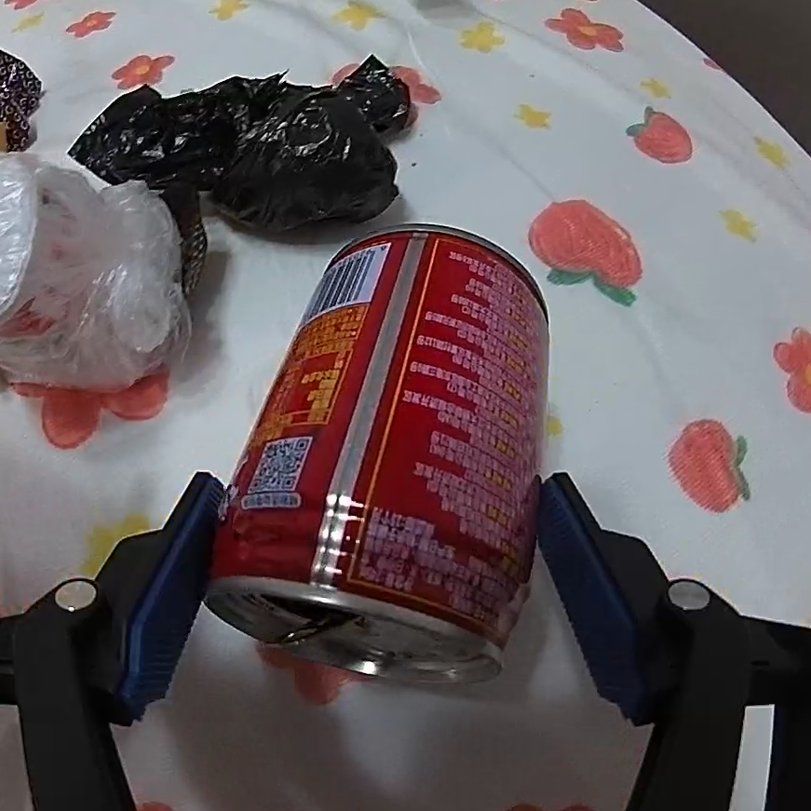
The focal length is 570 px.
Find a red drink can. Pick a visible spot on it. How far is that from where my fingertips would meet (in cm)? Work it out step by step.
Where the fingertips would meet: at (386, 495), depth ≈ 12.9 cm
Red drink can: at (411, 411), depth ≈ 9.9 cm
Forward = object depth - fingertip depth = 9.9 - 12.9 = -3.0 cm
Right of the fingertips ≈ 0.4 cm
Down from the fingertips ≈ -2.4 cm
Distance = √(forward² + right² + down²) = √((-3.0)² + 0.4² + (-2.4)²) = 3.9 cm
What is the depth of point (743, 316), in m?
0.210
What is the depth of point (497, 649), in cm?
8.9
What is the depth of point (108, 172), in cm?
18.5
